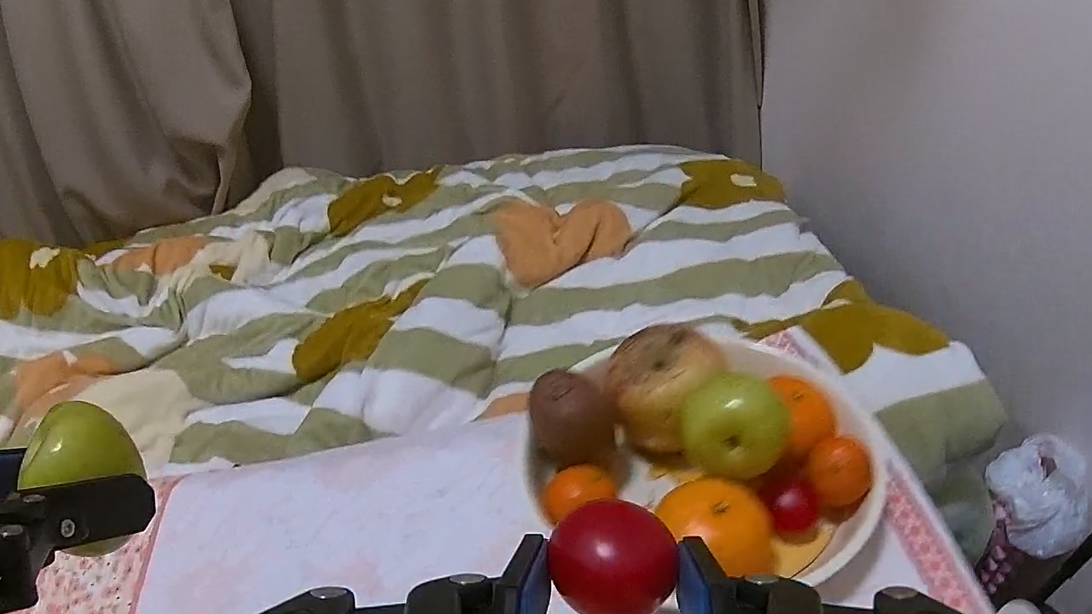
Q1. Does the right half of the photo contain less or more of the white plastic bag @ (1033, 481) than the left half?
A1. more

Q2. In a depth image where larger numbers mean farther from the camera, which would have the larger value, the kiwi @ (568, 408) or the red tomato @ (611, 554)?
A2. the kiwi

